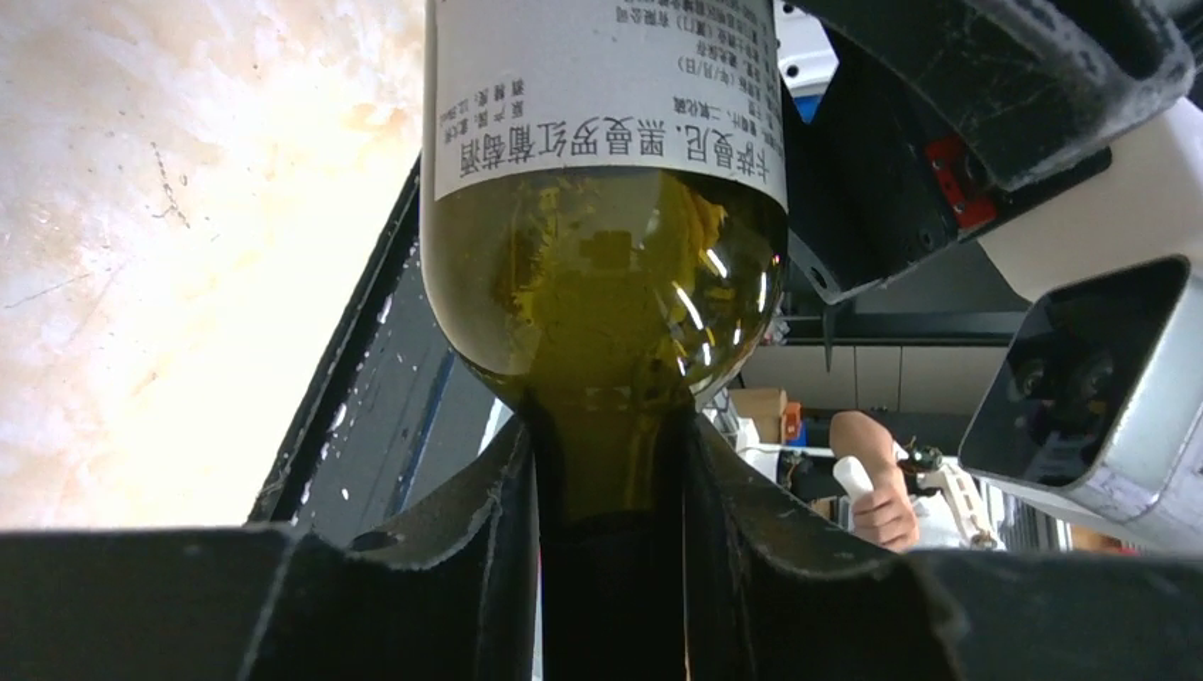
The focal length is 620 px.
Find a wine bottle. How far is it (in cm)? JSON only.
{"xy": [603, 156], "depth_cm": 9.6}
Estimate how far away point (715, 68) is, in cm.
10.2
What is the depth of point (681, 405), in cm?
11.3
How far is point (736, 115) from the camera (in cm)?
10.4
